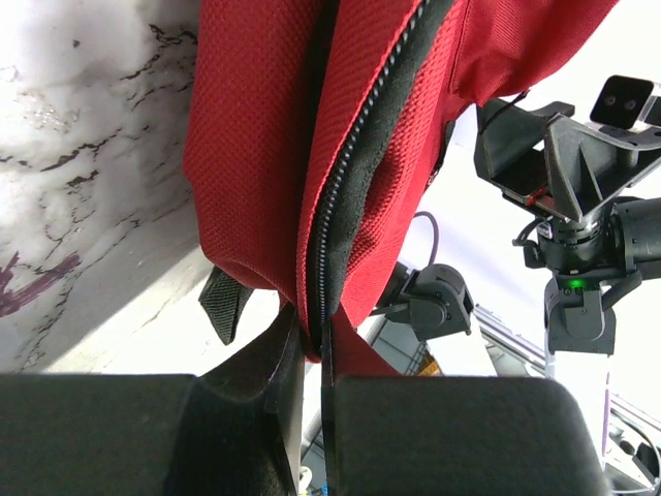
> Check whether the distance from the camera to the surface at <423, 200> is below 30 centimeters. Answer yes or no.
No.
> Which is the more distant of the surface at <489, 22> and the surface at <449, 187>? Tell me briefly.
The surface at <449, 187> is further.
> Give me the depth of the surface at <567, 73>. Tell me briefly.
Around 53.2 centimeters.
